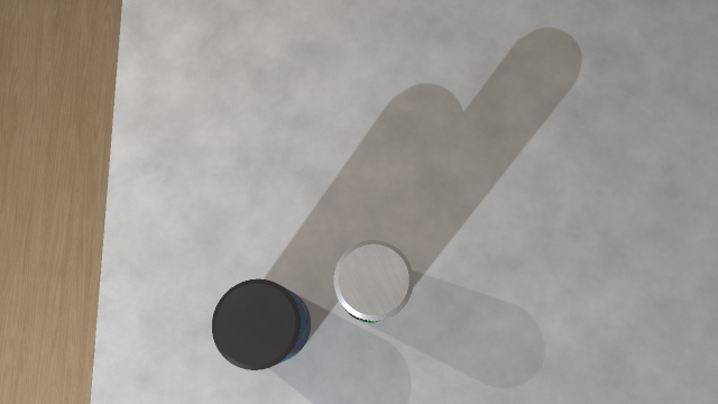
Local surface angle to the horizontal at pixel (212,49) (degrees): 0
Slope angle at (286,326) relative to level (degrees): 0
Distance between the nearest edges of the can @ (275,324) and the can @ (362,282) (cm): 3
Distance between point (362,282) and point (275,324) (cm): 8
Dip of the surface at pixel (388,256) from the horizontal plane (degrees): 1
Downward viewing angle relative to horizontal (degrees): 77
